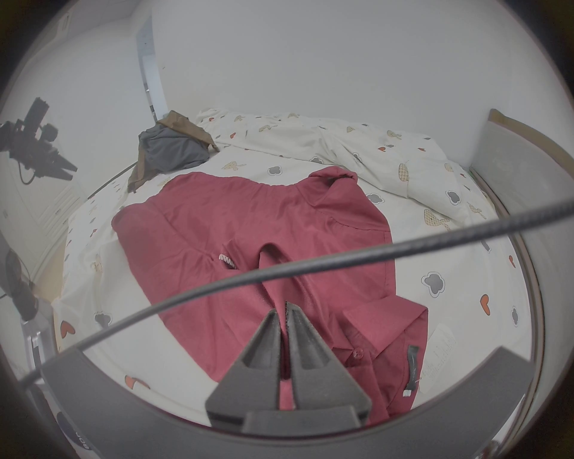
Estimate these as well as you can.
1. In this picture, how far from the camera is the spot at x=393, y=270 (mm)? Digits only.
199
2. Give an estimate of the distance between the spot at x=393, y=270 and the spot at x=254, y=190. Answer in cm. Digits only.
32.0
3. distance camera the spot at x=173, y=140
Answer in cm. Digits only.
47.1
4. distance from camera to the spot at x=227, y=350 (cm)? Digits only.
13.2
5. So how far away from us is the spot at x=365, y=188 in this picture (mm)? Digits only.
367
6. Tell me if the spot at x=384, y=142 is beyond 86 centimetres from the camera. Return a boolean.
False
